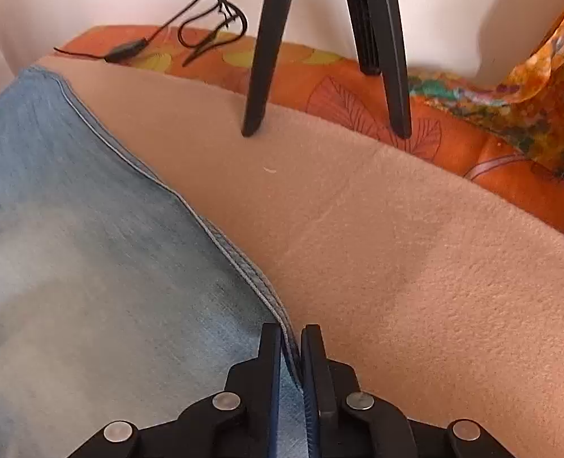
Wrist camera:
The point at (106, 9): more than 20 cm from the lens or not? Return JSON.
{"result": true}
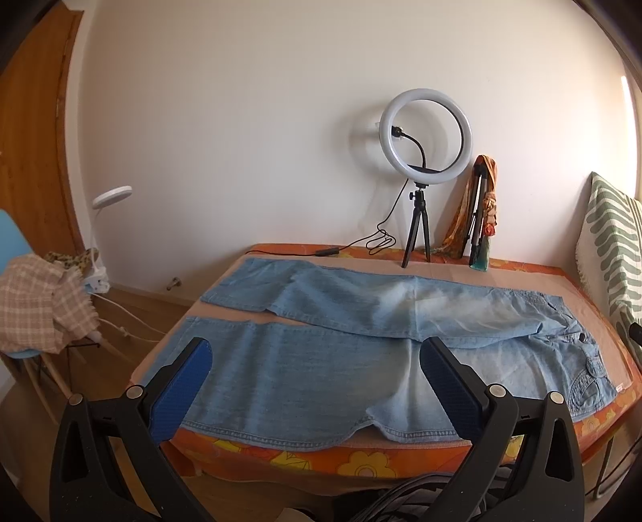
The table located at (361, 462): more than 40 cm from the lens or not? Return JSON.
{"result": false}
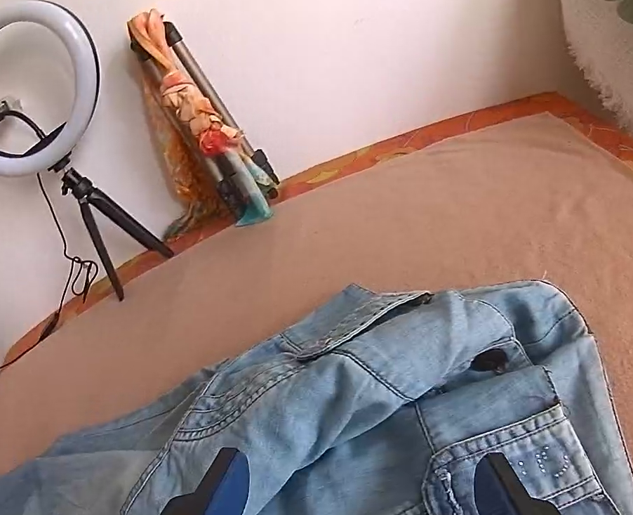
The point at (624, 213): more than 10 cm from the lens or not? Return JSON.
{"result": true}
